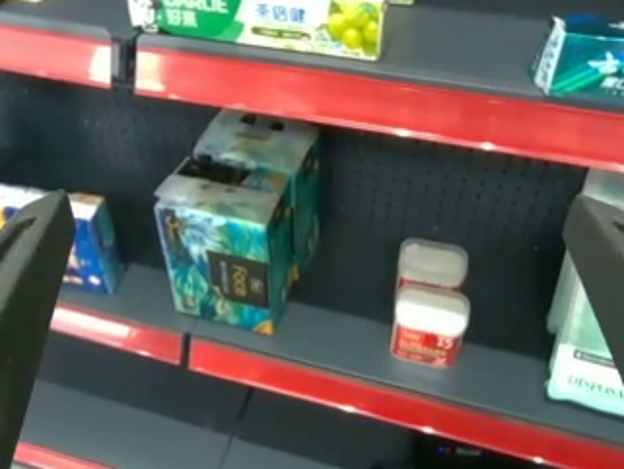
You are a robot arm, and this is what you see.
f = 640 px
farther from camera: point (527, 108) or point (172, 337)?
Point (172, 337).

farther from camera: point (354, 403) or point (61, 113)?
Point (61, 113).

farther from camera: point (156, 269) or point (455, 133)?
Point (156, 269).

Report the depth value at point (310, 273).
About 85.3 centimeters.

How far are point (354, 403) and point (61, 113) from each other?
About 58.6 centimeters.

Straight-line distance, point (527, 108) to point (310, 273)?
About 44.0 centimeters.

